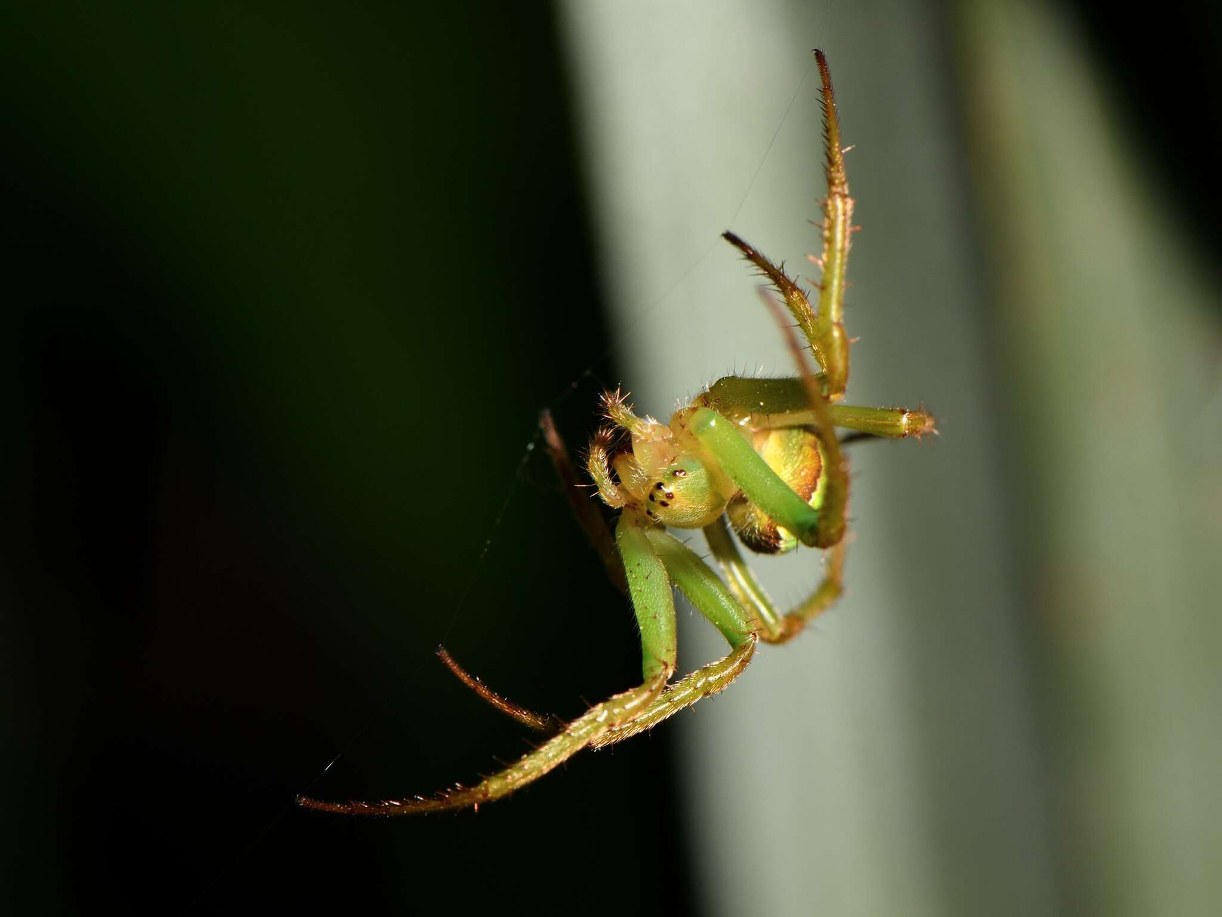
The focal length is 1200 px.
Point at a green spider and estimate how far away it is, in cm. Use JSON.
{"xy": [706, 491], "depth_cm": 2.2}
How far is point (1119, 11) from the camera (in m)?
0.028
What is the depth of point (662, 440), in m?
0.022
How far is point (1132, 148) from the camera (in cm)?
3.0
